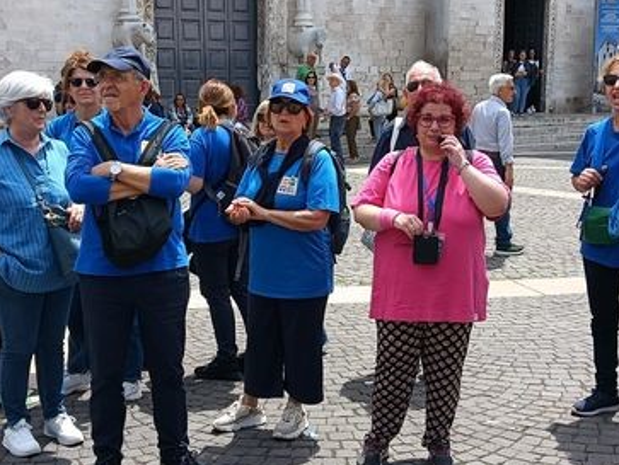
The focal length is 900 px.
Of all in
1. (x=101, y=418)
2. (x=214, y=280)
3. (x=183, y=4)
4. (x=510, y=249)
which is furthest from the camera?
(x=183, y=4)

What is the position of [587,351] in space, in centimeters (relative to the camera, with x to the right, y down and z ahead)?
(192, 82, 620)

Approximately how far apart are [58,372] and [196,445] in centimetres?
82

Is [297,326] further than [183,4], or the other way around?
[183,4]

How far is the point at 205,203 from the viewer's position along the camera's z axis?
568 cm

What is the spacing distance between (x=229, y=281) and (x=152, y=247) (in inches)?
75.8

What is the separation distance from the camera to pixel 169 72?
17.7 metres

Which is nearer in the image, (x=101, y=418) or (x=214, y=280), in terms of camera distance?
(x=101, y=418)

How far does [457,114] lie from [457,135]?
25cm

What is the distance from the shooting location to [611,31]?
892 inches

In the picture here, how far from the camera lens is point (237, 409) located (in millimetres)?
4976

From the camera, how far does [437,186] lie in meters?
4.18

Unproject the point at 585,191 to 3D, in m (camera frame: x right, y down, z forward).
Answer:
(1.52, -0.22, 4.94)

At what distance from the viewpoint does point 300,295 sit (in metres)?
4.46

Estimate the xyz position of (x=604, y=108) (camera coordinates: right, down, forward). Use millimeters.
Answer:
(7671, -3235, 23420)

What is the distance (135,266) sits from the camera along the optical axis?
13.1 ft

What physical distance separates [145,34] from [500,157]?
921 centimetres

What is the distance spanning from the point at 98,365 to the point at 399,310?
139cm

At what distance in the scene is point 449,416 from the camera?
13.8 feet

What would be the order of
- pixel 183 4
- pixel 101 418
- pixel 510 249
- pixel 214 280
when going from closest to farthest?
pixel 101 418
pixel 214 280
pixel 510 249
pixel 183 4

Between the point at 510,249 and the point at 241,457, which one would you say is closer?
the point at 241,457

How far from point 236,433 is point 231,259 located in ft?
4.43

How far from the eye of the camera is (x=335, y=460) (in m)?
4.47
